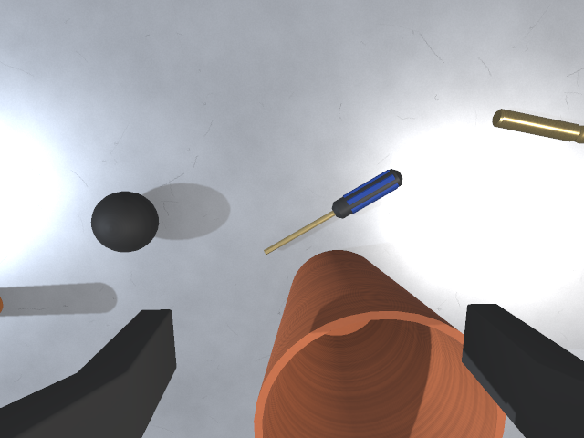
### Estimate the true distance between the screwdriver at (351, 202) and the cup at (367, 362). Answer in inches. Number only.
3.8

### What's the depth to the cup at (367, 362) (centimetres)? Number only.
20.9

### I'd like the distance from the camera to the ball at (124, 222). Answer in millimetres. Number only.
190

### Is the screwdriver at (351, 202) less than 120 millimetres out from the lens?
no

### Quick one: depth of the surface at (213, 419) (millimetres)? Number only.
256

